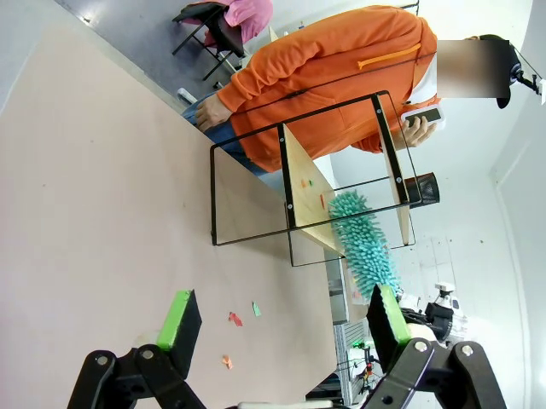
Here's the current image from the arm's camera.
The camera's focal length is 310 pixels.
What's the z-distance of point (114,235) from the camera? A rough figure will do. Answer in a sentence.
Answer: The distance from the camera to point (114,235) is 338 mm.
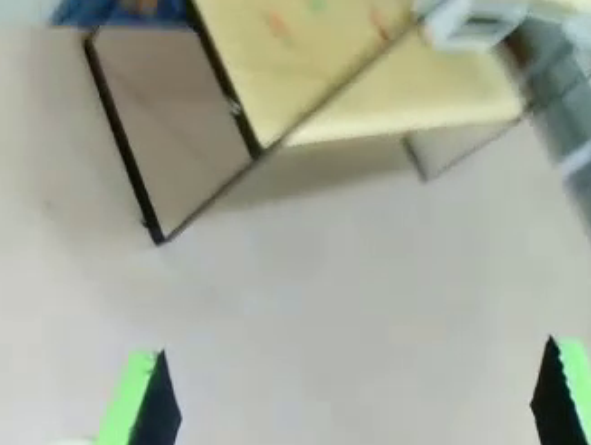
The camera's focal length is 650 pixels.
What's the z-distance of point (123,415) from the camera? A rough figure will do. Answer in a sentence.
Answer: The distance from the camera to point (123,415) is 115 mm.
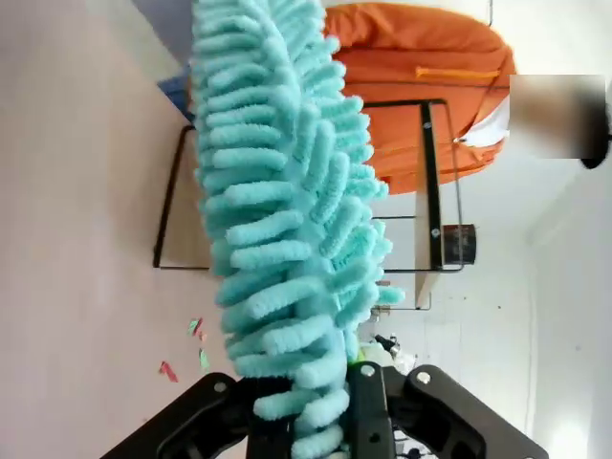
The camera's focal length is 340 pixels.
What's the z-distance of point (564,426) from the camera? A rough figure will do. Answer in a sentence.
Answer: The distance from the camera to point (564,426) is 2275 mm.
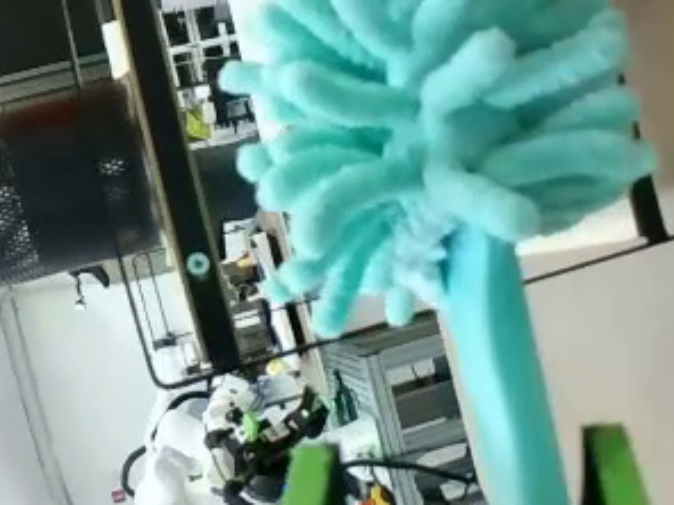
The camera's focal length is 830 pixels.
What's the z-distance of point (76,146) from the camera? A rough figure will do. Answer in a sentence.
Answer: The distance from the camera to point (76,146) is 340 mm.
